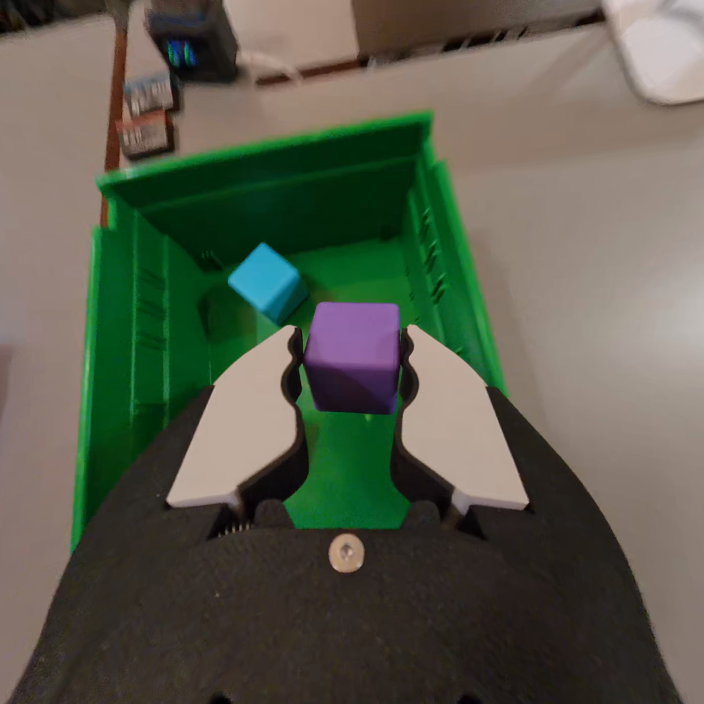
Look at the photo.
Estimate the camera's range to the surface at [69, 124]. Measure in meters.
~0.342m
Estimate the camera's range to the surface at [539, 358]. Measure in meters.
~0.241m
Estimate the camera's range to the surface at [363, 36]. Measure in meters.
~0.327m
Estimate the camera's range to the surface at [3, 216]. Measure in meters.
~0.322m
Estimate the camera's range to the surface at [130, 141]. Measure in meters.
~0.309m
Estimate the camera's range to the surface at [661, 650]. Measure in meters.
~0.193m
